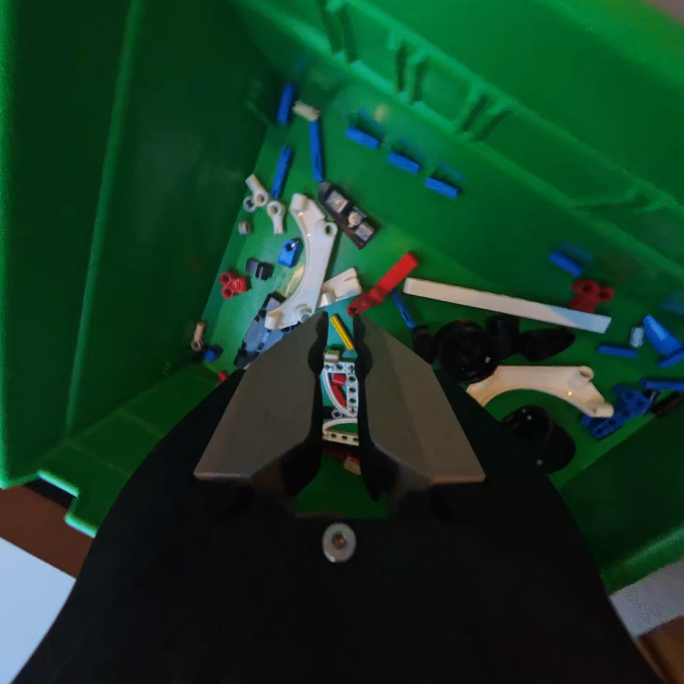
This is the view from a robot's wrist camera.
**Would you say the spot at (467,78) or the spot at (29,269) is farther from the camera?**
the spot at (29,269)

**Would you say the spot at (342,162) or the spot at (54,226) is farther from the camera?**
the spot at (342,162)

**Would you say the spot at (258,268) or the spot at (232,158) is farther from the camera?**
the spot at (258,268)

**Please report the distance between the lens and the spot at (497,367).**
16.2 cm

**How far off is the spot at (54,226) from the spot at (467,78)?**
12.3 cm

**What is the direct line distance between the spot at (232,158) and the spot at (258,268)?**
5.4 cm

